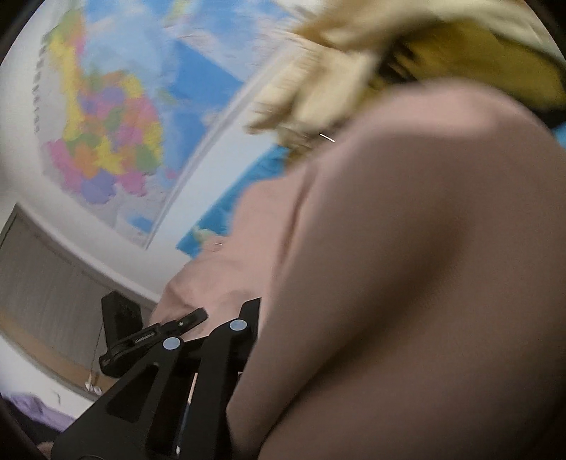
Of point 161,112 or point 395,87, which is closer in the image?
point 395,87

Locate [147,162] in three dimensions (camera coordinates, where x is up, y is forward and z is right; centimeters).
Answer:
(15.6, 42.4, -31.7)

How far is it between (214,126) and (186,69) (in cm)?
12.5

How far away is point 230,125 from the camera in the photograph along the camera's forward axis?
351 mm

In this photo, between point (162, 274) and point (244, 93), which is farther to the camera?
point (162, 274)

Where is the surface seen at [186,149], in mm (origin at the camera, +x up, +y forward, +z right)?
(165, 394, -197)

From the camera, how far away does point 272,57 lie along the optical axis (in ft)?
0.778

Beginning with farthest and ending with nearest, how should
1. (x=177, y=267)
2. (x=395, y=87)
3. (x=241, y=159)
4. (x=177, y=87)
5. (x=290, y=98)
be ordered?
1. (x=177, y=267)
2. (x=241, y=159)
3. (x=177, y=87)
4. (x=290, y=98)
5. (x=395, y=87)

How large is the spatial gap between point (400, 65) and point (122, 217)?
0.817m

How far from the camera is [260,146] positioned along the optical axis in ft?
1.230

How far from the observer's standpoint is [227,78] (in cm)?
28.3

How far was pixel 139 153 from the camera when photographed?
39.9 centimetres

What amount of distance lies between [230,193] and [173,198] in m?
0.174

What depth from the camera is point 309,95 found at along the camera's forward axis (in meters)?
0.177

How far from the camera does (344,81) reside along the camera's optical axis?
15.8 centimetres

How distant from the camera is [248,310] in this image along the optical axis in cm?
9.0

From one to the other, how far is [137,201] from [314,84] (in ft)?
1.908
